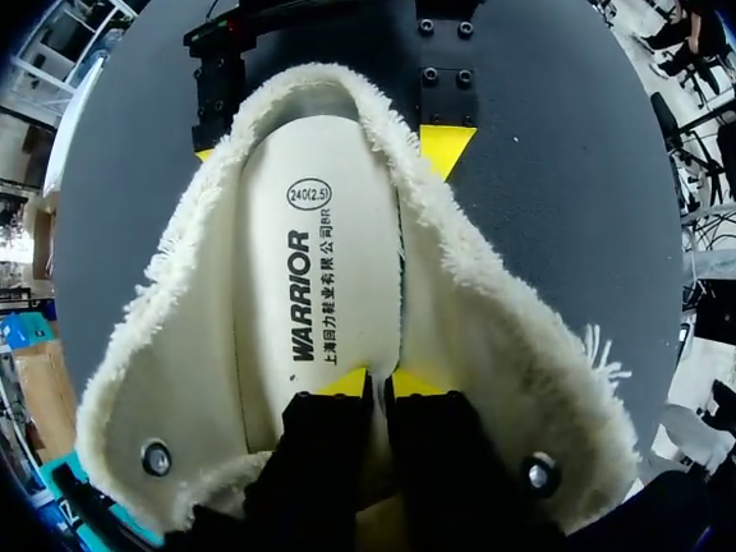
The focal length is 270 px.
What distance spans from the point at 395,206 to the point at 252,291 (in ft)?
0.205

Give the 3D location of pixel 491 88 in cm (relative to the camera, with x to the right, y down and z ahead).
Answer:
(6.6, -10.2, 10.9)

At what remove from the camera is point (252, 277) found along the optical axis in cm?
9.7

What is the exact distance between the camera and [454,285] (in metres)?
0.068

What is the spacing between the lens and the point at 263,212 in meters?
0.093

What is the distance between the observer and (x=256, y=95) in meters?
0.074

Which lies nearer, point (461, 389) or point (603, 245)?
point (461, 389)

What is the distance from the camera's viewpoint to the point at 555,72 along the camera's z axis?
0.336ft

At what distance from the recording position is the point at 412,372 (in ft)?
0.332

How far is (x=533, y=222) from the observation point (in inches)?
4.28

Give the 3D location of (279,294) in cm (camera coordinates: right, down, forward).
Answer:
(-3.3, 0.7, 9.7)

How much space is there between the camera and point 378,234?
91 millimetres

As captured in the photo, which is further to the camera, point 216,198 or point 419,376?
point 419,376

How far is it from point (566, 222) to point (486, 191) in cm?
4.7

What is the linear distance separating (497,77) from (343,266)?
0.136 m

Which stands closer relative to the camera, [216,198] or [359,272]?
[216,198]

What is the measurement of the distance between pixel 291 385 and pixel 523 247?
0.387 ft

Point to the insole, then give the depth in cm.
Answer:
[341,225], 9.2 cm
